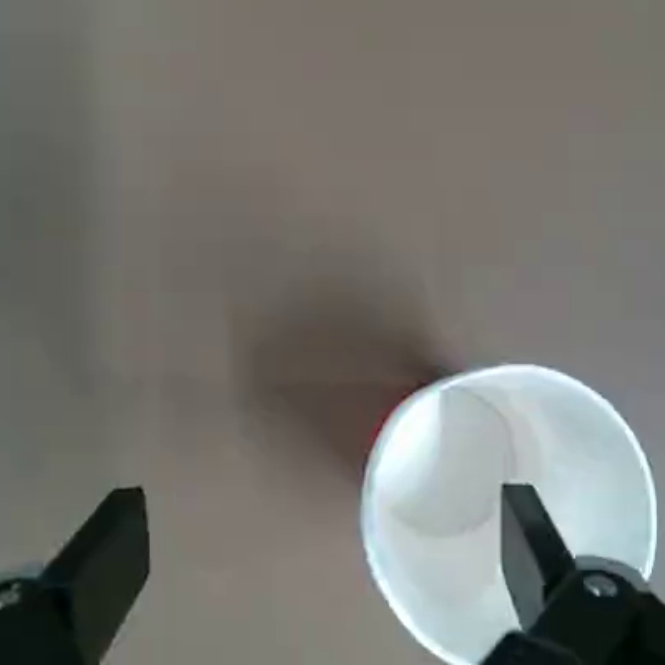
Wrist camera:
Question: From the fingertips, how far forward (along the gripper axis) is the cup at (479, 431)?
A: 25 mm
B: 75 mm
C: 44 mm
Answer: B

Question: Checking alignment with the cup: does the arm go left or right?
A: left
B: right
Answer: B

